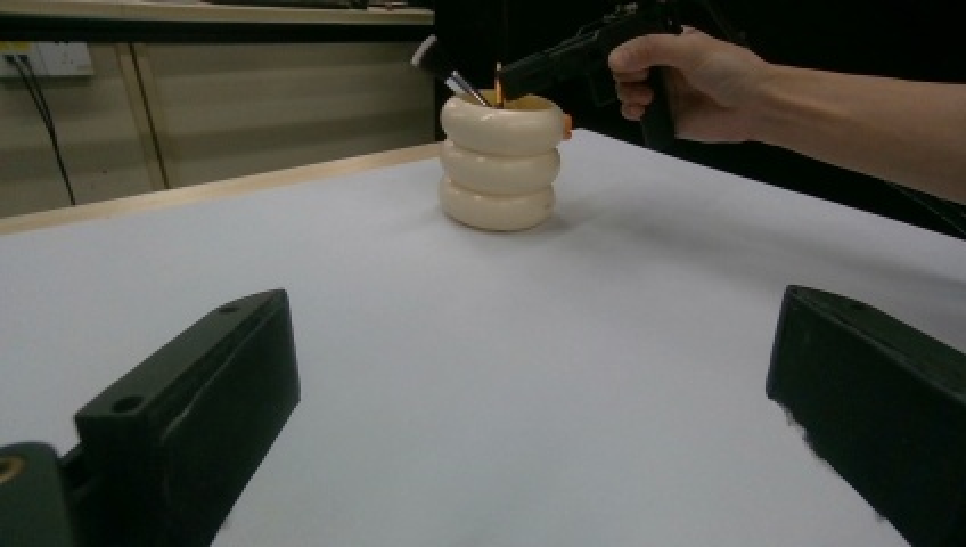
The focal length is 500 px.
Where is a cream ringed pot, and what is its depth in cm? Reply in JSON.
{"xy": [497, 151], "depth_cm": 37.5}
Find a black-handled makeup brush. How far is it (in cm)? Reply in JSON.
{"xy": [431, 60], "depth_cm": 38.0}
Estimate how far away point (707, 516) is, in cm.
20.0
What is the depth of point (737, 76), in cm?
34.4
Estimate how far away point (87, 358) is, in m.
0.246
